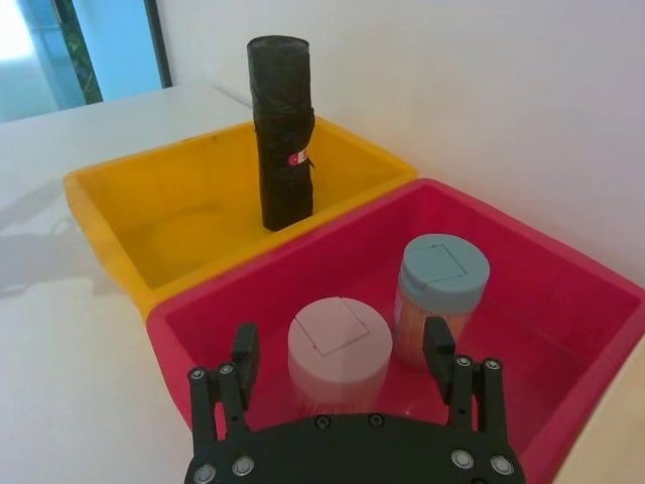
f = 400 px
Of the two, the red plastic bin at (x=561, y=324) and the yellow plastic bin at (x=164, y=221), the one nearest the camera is the red plastic bin.
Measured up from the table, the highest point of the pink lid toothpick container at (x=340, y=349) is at 3 in.
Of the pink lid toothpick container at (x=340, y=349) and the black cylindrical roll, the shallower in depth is the pink lid toothpick container.
